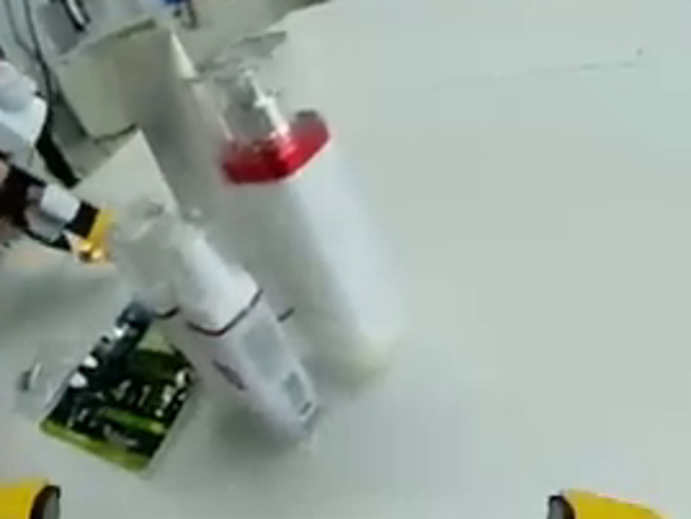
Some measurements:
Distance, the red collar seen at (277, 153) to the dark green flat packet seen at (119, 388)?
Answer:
20.2 cm
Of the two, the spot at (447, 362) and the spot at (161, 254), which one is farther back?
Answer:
The spot at (447, 362)
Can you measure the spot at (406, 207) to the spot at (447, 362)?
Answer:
14.6 cm
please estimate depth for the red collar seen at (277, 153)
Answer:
20.0 cm
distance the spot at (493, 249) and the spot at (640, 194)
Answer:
10.4 cm
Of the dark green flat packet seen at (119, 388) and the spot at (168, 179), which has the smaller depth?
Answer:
The spot at (168, 179)
